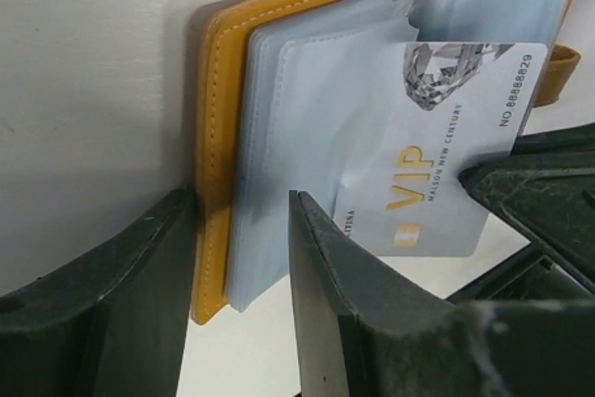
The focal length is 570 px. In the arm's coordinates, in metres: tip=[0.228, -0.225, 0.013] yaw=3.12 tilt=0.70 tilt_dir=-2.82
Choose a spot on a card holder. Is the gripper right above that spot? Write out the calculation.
Card holder: pixel (233, 25)
Spot straight below the gripper: (241, 199)
Error right in the picture ≈ 0.002 m
Error up in the picture ≈ 0.048 m
Picture right, in the arm's axes = (cos(yaw), sin(yaw)) = (cos(3.12), sin(3.12)) = (-1.000, 0.022)
Picture up, in the arm's axes = (-sin(yaw), cos(yaw)) = (-0.022, -1.000)
Move = error right × picture right + error up × picture up = 0.002 × (-1.000, 0.022) + 0.048 × (-0.022, -1.000) = (-0.003, -0.048) m
Target = tip + move = (0.228, -0.225) + (-0.003, -0.048) = (0.225, -0.273) m
Distance to move = √((-0.003)² + (-0.048)²) = 0.048 m
Lined up (within 0.02 m)? 0.048 ≥ 0.02, so no
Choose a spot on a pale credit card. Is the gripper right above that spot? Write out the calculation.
Pale credit card: pixel (406, 211)
Spot straight below the gripper: (241, 199)
Error right in the picture ≈ 0.064 m
Error up in the picture ≈ -0.037 m
Picture right, in the arm's axes = (cos(yaw), sin(yaw)) = (cos(3.12), sin(3.12)) = (-1.000, 0.022)
Picture up, in the arm's axes = (-sin(yaw), cos(yaw)) = (-0.022, -1.000)
Move = error right × picture right + error up × picture up = 0.064 × (-1.000, 0.022) + (-0.037) × (-0.022, -1.000) = (-0.063, 0.038) m
Target = tip + move = (0.228, -0.225) + (-0.063, 0.038) = (0.165, -0.187) m
Distance to move = √((-0.063)² + 0.038²) = 0.074 m
Lined up (within 0.02 m)? 0.074 ≥ 0.02, so no
